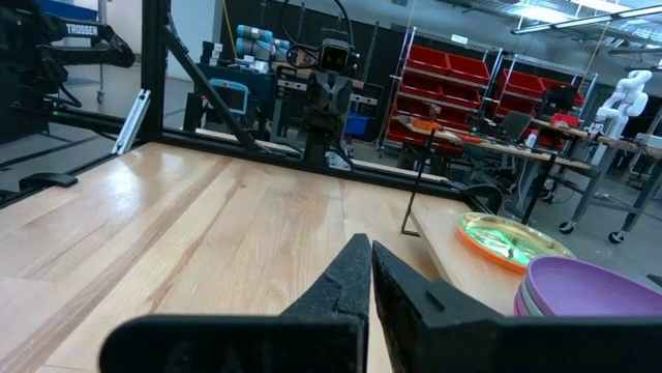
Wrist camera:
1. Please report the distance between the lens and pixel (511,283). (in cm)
Its depth is about 38.1 centimetres.
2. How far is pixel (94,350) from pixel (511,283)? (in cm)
Roughly 40.6 centimetres.
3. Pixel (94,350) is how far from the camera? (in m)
I'd say 0.250 metres.
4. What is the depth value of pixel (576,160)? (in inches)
Pixel (576,160) sits about 130.0 inches away.
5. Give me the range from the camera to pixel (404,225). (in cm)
That's 55.3 centimetres.
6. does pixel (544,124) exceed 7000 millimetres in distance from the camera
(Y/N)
N
